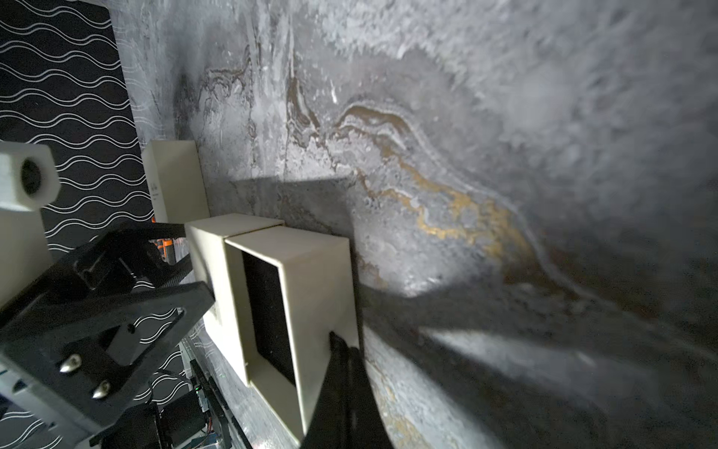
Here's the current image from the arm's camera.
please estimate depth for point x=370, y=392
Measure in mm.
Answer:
70 mm.
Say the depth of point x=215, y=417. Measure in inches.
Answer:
15.9 in.
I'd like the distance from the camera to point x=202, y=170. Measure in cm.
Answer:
24.0 cm.
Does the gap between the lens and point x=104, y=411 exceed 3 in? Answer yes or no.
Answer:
Yes.
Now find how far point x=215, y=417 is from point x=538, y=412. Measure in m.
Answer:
0.496 m.
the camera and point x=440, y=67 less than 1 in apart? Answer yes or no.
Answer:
No.
